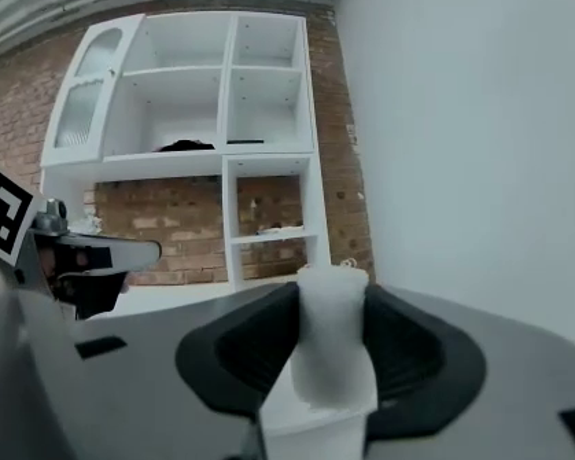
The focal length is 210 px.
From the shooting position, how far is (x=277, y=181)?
0.900 m

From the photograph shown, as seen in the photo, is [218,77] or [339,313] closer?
[339,313]

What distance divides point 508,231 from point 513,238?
2.0 cm

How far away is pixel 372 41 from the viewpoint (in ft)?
2.035

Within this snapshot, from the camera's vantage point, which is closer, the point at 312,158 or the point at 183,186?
the point at 312,158

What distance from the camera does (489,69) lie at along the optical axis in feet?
0.754

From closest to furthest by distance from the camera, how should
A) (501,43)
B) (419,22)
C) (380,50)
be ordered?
1. (501,43)
2. (419,22)
3. (380,50)

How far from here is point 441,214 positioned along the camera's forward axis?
49.9 centimetres

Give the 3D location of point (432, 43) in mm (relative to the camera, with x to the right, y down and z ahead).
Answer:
(407, -529, 345)

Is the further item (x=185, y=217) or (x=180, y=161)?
(x=185, y=217)

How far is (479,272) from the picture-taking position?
0.393 metres

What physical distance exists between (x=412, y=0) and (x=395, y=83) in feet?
1.033

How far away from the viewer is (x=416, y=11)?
0.346 metres

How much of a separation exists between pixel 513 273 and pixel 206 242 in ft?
3.292

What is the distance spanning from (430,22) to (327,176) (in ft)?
2.413

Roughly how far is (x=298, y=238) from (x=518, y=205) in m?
0.778

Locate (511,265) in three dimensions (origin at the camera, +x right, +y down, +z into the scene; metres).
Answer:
(0.475, 0.112, 0.304)

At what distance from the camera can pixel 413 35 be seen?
1.307 ft

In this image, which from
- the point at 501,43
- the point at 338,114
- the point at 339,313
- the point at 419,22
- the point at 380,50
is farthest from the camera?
the point at 338,114

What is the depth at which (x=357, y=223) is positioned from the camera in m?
0.941

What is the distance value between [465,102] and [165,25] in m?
1.160

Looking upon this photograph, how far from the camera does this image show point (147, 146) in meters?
0.778

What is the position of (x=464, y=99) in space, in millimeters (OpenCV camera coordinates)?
(431, -306, 324)
